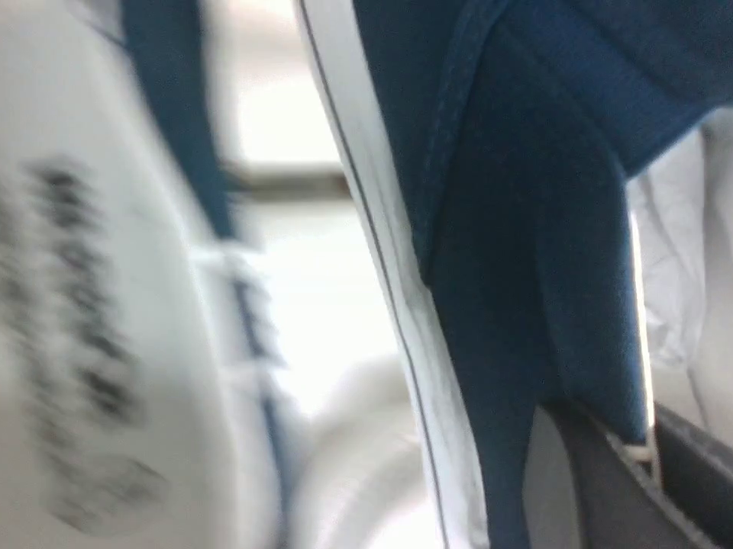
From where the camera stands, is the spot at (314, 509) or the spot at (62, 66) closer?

spot at (62, 66)

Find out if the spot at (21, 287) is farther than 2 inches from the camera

yes

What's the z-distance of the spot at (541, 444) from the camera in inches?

4.4

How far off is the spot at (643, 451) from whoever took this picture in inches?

4.1

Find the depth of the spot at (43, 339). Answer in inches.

4.6

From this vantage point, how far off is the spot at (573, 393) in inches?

4.6

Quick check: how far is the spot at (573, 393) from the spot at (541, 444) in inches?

0.5

